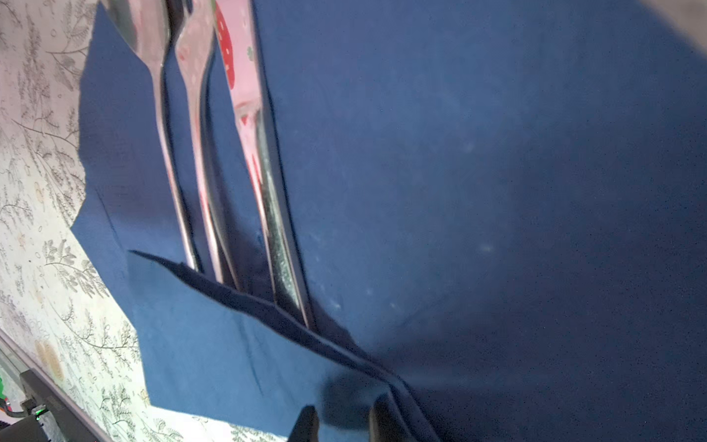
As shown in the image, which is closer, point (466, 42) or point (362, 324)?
point (466, 42)

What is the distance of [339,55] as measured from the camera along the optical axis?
7.7 centimetres

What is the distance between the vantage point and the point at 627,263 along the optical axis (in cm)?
5.6

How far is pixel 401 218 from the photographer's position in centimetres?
7.6

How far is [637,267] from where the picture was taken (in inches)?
2.19

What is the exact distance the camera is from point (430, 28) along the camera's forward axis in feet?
0.215

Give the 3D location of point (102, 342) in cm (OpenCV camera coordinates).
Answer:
(-16.8, 7.6, 21.4)

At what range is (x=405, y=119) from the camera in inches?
2.81

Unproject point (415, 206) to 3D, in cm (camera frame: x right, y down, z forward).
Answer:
(1.4, -0.3, 7.4)

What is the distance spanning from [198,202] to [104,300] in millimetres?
135

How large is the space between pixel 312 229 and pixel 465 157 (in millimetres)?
44

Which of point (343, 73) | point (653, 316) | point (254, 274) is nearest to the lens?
point (653, 316)

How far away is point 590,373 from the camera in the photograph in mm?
62

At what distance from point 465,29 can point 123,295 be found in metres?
0.190

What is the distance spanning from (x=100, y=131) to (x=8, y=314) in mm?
390

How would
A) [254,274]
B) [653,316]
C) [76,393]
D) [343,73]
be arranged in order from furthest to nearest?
[76,393] → [254,274] → [343,73] → [653,316]

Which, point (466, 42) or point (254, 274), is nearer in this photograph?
point (466, 42)

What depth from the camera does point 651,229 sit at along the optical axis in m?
0.054

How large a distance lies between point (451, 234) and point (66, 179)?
0.728 feet

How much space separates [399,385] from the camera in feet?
0.276

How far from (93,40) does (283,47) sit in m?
0.103

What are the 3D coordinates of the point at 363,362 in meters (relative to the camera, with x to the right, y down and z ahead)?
(0.003, 0.036, 0.089)

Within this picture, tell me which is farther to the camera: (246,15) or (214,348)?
(214,348)
